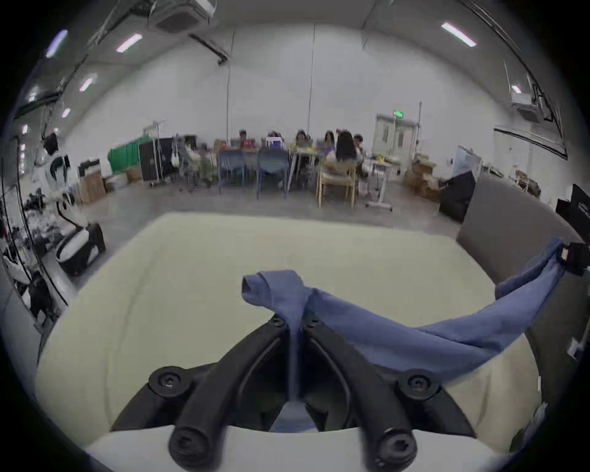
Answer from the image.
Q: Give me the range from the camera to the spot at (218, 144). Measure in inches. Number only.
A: 131.3
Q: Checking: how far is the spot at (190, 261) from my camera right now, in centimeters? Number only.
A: 60.1
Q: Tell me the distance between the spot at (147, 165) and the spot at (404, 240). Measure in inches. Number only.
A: 220.2
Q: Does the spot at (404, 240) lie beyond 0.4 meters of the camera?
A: yes
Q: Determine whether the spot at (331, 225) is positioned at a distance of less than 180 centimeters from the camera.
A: yes
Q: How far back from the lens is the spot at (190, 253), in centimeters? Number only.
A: 64.3
